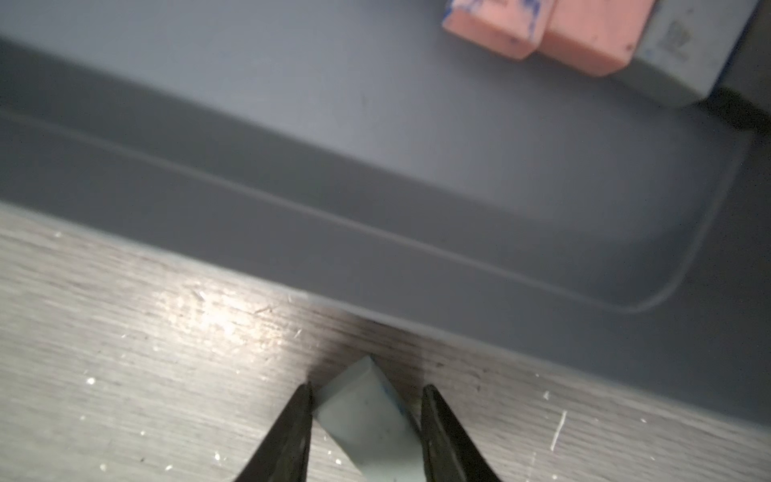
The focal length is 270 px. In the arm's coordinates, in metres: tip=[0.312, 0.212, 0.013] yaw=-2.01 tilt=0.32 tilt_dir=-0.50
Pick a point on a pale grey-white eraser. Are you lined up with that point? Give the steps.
Pale grey-white eraser: at (362, 414)
Where the gripper would land: (375, 396)
Offset right in the image ≈ -0.004 m
Offset up in the image ≈ 0.001 m
Image right, in the arm's axes = (cos(yaw), sin(yaw)) = (cos(-2.01), sin(-2.01)) = (-0.425, -0.905)
Image up, in the arm's axes = (-sin(yaw), cos(yaw)) = (0.905, -0.425)
Move = offset right × image right + offset up × image up = -0.004 × (-0.425, -0.905) + 0.001 × (0.905, -0.425) = (0.003, 0.003) m
New position = tip + move = (0.312, 0.212) + (0.003, 0.003) = (0.315, 0.215) m
Distance to move = √(0.003² + 0.003²) = 0.004 m
Lined up (within 0.02 m)? 0.004 < 0.02, so yes
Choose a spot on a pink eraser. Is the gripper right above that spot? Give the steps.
Pink eraser: at (504, 25)
Where the gripper would land: (375, 396)
Offset right in the image ≈ 0.030 m
Offset up in the image ≈ 0.103 m
Image right, in the arm's axes = (cos(yaw), sin(yaw)) = (cos(-2.01), sin(-2.01)) = (-0.425, -0.905)
Image up, in the arm's axes = (-sin(yaw), cos(yaw)) = (0.905, -0.425)
Move = offset right × image right + offset up × image up = 0.030 × (-0.425, -0.905) + 0.103 × (0.905, -0.425) = (0.080, -0.071) m
New position = tip + move = (0.312, 0.212) + (0.080, -0.071) = (0.392, 0.141) m
Distance to move = √(0.080² + (-0.071)²) = 0.107 m
Lined up (within 0.02 m)? 0.107 ≥ 0.02, so no
